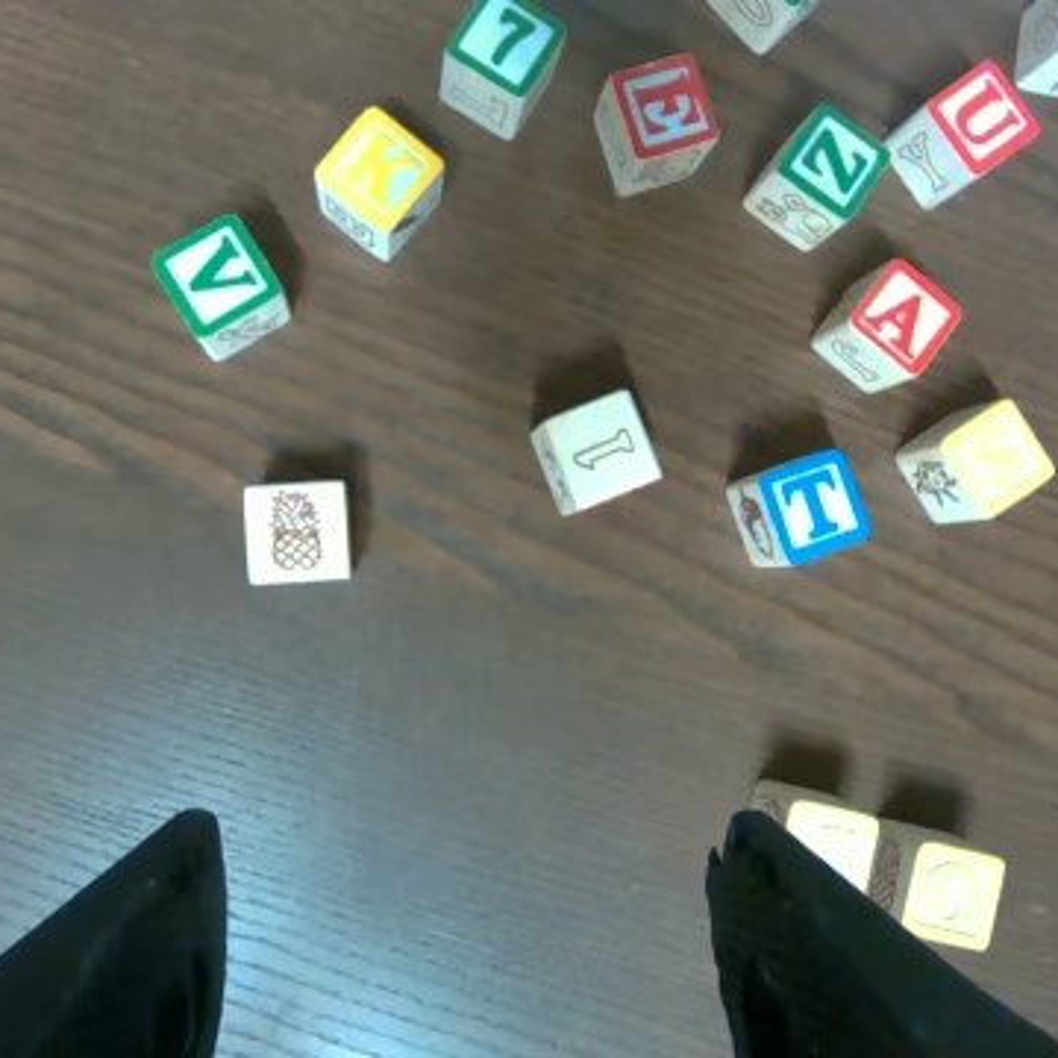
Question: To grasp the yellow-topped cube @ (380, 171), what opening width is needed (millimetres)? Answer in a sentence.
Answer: Measured across, the yellow-topped cube @ (380, 171) comes to 34 mm.

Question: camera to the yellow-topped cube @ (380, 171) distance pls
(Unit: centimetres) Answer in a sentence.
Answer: The yellow-topped cube @ (380, 171) appears at a camera distance of 29.7 cm.

